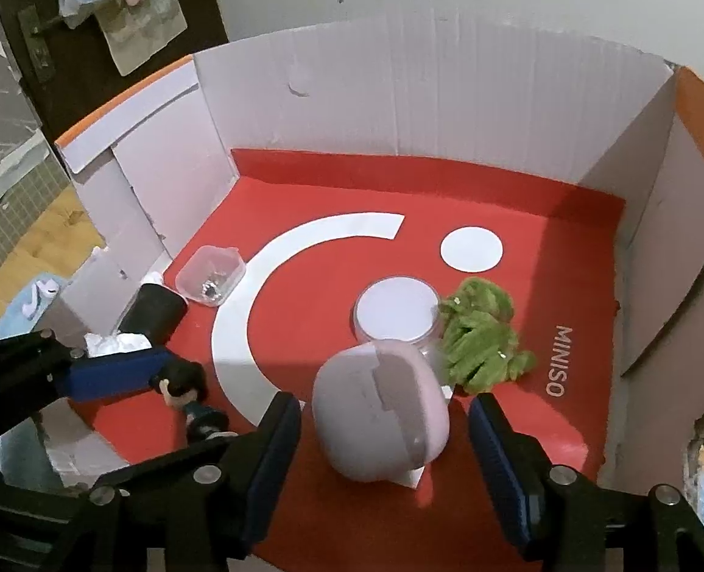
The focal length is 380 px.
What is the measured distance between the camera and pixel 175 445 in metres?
0.143

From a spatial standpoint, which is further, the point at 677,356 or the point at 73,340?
the point at 73,340

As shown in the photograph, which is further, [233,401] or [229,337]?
[229,337]

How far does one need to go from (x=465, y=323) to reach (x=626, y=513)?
3.33 inches

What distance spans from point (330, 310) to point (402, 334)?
0.044 meters

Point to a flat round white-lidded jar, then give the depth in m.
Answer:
(397, 310), 0.160 m

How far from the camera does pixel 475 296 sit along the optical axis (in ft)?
0.441

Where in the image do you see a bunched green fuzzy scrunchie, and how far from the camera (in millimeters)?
[478, 334], 124 millimeters

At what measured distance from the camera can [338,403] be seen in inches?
4.83

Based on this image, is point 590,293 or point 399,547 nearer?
point 399,547

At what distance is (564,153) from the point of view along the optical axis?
0.156 m

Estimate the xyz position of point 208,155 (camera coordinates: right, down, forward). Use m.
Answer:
(-0.104, -0.094, 0.246)

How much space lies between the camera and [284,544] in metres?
0.111

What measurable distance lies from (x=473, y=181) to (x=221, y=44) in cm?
151.9

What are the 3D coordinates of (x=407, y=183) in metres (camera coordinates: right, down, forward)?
(0.032, -0.061, 0.217)

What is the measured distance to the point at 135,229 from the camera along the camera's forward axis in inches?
8.21

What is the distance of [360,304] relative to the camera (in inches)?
6.55

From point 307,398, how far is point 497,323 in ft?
0.269

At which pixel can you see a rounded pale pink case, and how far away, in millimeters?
[378, 410], 117 millimeters

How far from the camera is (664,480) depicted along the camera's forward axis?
0.226ft
